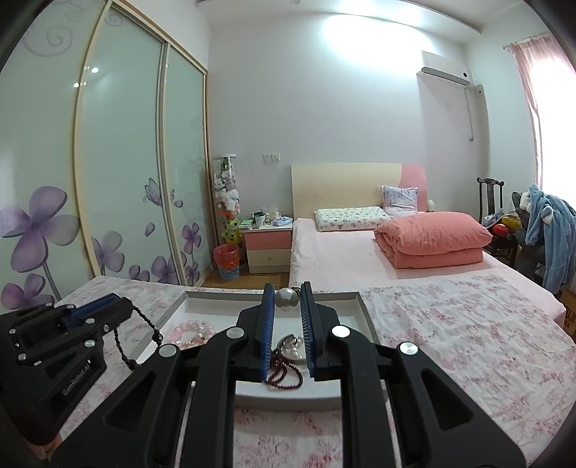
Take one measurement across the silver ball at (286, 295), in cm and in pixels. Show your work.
Actual size ~ 1.4 cm
Edges: (286, 287), (287, 311)
Size in pixels = sqrt((287 - 286)**2 + (311 - 287)**2) = 24 px
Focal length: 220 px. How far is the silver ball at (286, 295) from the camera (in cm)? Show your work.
Depth = focal length * actual size / size in pixels = 220 * 1.4 / 24 = 12.8 cm
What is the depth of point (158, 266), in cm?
136.9
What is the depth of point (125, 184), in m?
1.049
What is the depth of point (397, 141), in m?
2.041
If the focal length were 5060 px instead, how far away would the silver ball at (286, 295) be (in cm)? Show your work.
Depth = focal length * actual size / size in pixels = 5060 * 1.4 / 24 = 295.2 cm
